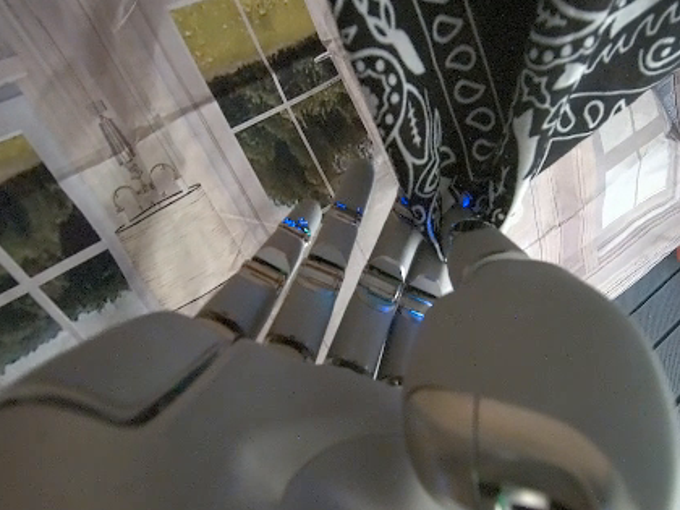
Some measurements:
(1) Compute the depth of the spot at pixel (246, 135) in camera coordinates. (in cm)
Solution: 47.7 cm
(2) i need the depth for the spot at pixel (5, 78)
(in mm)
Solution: 426 mm
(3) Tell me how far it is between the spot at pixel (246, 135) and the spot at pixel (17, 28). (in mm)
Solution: 226 mm
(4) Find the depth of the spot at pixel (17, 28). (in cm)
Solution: 42.3 cm
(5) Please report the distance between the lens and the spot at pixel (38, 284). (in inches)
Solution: 17.9 in
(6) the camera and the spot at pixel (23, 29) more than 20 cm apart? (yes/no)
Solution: Yes
